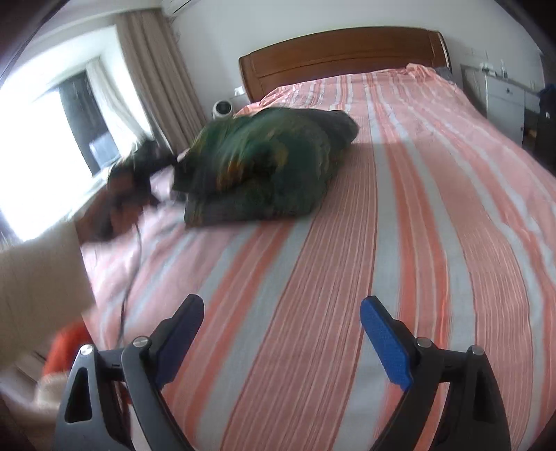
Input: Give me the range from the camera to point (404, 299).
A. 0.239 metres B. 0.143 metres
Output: B.
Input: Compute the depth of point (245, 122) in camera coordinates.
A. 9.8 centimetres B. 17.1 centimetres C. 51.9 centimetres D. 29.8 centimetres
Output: D.
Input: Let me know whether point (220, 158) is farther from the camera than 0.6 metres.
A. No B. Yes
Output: A.
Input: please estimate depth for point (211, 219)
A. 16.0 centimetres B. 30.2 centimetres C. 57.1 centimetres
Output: B.
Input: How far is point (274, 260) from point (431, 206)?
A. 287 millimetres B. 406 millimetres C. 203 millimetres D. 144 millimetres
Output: C.
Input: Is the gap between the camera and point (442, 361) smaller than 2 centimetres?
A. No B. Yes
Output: A.
